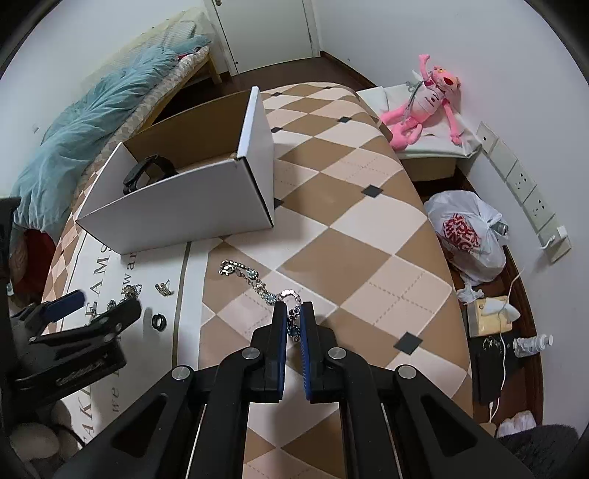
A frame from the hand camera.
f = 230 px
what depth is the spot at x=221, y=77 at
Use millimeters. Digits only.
1722

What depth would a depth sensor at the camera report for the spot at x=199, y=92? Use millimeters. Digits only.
1666

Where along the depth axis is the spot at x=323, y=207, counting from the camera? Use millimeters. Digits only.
175

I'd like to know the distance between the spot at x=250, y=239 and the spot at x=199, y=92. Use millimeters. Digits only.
2301

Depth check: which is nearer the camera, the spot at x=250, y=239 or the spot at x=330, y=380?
spot at x=330, y=380

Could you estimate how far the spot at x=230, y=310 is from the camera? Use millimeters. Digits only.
147

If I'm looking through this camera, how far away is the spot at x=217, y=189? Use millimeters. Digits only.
132

